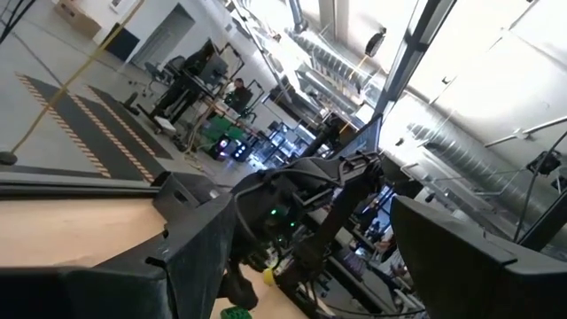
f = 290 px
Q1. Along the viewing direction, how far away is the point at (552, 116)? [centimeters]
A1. ~333.9 cm

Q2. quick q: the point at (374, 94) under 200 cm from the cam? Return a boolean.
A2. False

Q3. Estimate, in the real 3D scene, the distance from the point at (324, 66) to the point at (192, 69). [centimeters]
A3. ~224.5 cm

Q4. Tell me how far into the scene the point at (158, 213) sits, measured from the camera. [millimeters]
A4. ~630 mm

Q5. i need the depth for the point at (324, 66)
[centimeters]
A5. ~508.1 cm

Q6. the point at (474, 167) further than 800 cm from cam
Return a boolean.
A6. False

